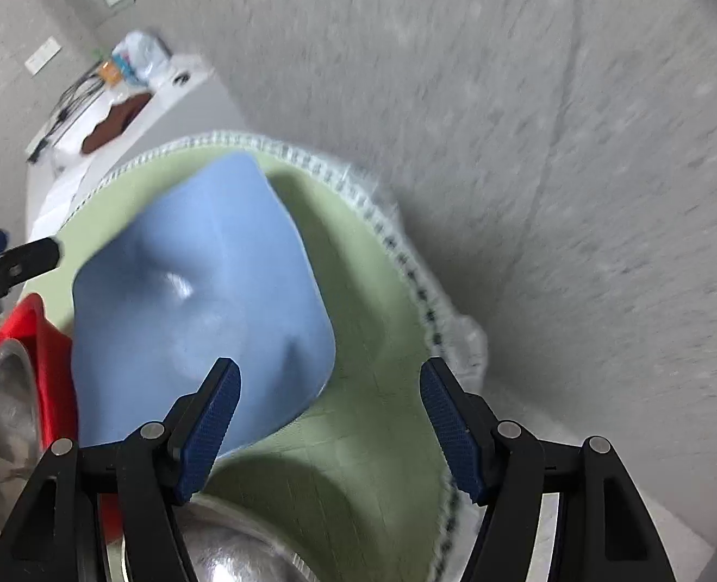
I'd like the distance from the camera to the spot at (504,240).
Roughly 41.4 cm

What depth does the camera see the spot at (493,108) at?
Roughly 25.1 cm

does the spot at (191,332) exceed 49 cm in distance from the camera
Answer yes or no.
No

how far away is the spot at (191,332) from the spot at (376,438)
Roughly 14.0 cm

